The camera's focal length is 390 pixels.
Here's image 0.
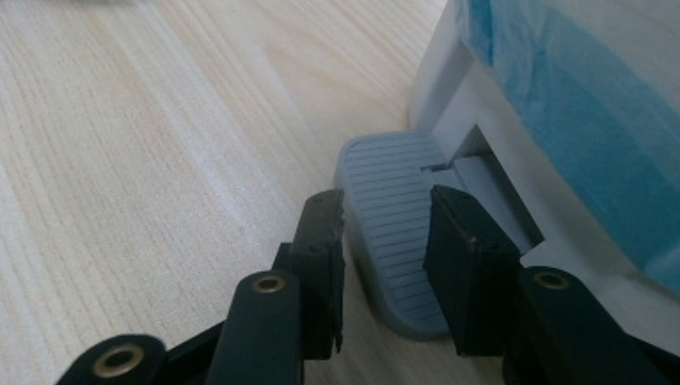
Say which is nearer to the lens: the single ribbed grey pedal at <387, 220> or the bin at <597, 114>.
the bin
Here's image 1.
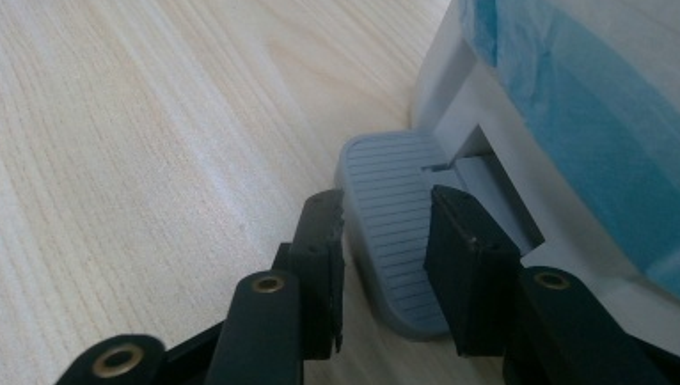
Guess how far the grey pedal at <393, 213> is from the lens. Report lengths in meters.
roughly 0.117 metres
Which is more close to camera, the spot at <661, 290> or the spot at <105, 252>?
the spot at <661, 290>
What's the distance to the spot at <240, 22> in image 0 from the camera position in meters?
roughly 0.171 metres
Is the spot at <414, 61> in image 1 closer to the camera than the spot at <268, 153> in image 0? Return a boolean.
false
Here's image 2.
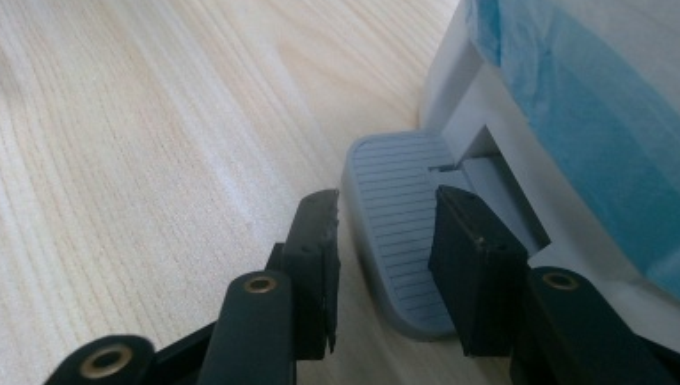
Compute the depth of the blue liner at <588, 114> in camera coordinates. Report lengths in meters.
roughly 0.067 metres
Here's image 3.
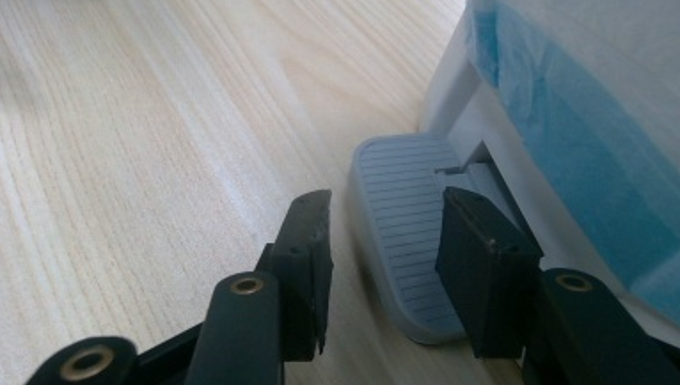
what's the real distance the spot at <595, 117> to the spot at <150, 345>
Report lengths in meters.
roughly 0.112 metres
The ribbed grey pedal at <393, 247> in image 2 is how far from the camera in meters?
roughly 0.111 metres
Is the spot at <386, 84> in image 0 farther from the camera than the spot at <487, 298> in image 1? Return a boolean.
true
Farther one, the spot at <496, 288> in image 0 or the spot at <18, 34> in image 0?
the spot at <18, 34> in image 0
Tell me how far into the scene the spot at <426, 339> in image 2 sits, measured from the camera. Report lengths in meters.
roughly 0.107 metres
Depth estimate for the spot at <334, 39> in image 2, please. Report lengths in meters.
roughly 0.179 metres
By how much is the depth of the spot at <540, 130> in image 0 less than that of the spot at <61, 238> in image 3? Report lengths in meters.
0.027 metres
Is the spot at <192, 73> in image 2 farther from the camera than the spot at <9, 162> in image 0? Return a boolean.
true
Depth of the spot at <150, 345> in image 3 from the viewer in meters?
roughly 0.100 metres
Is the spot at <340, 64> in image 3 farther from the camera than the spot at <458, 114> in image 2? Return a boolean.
true
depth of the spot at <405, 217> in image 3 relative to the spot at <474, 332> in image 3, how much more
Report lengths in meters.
roughly 0.029 metres
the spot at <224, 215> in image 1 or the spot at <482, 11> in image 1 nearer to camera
the spot at <482, 11> in image 1
